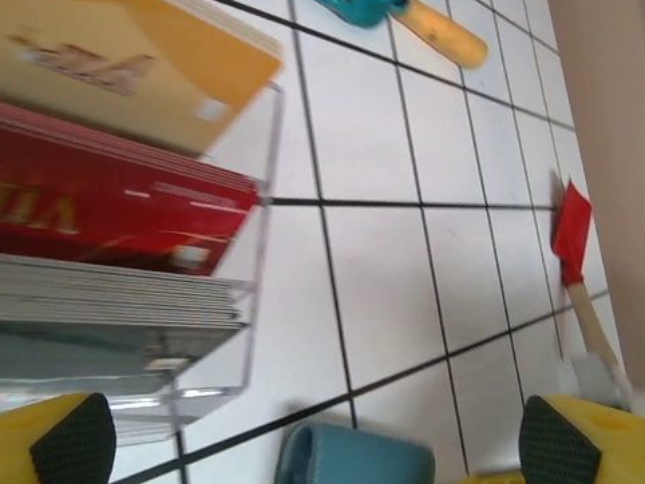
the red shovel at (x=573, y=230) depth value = 549 mm
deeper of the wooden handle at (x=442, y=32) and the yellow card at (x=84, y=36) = the wooden handle
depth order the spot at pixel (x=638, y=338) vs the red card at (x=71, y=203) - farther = the spot at pixel (x=638, y=338)
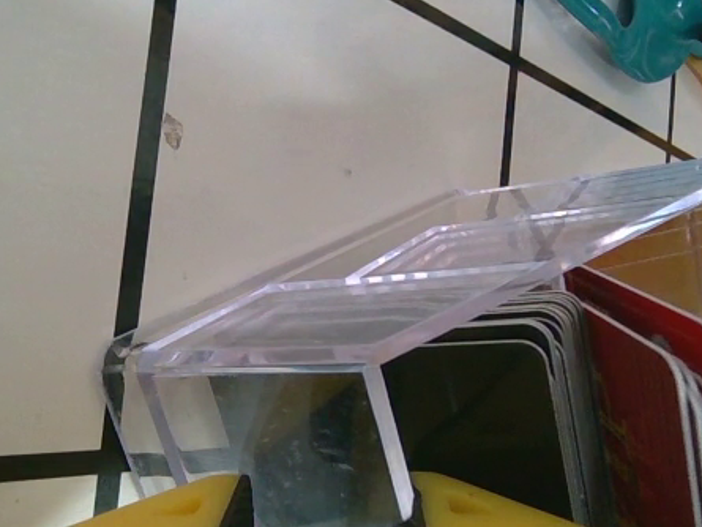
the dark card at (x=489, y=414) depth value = 85 mm
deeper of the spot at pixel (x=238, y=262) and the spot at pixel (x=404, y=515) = the spot at pixel (x=238, y=262)
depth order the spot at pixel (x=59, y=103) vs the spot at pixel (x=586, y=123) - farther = the spot at pixel (x=586, y=123)
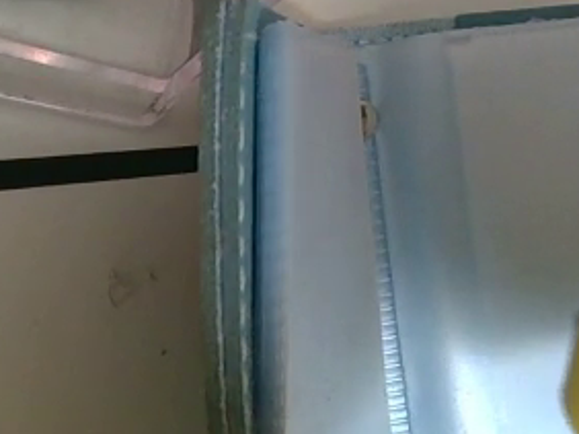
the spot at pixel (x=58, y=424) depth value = 110 mm
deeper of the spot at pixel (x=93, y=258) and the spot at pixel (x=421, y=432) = the spot at pixel (x=421, y=432)
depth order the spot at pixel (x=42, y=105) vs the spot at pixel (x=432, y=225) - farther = the spot at pixel (x=432, y=225)
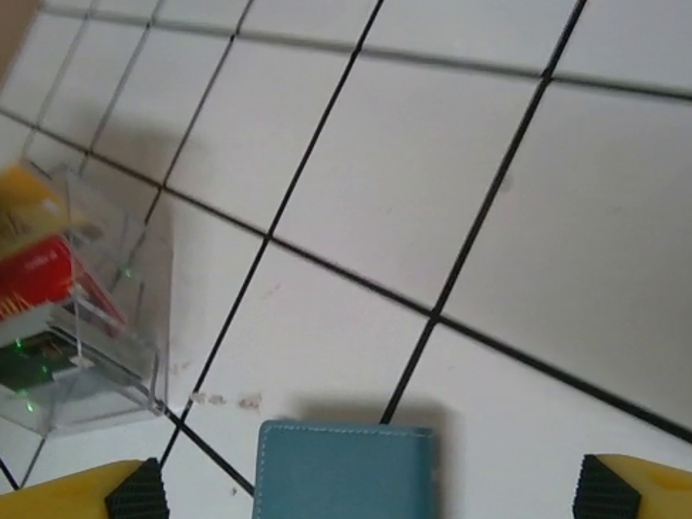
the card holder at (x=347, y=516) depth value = 189 mm
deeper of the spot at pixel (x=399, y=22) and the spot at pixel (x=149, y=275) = the spot at pixel (x=149, y=275)
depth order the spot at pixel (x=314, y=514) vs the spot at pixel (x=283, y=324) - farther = the spot at pixel (x=283, y=324)
